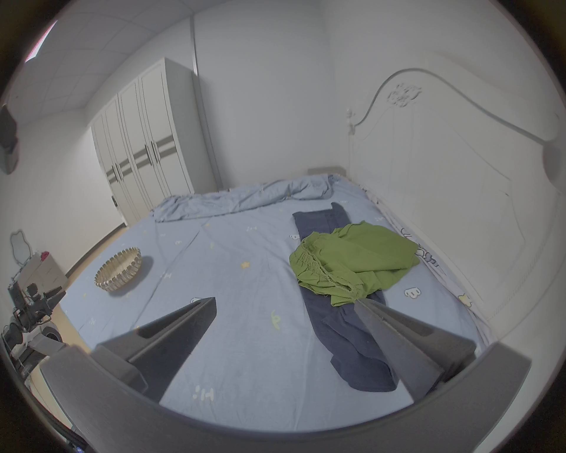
farther from camera: pixel (323, 190) or pixel (328, 306)? Answer in a sentence.
The more distant is pixel (323, 190).
Let me know the depth of pixel (185, 98). Answer in centimeters. Answer in a sentence.
It's roughly 113.6cm from the lens.
Camera-to-pixel (391, 142) range? Answer in centimeters. Tell me briefly.
Around 55.4cm.
Find out if pixel (306, 155) is farther than 260cm from the camera
True or false?
False
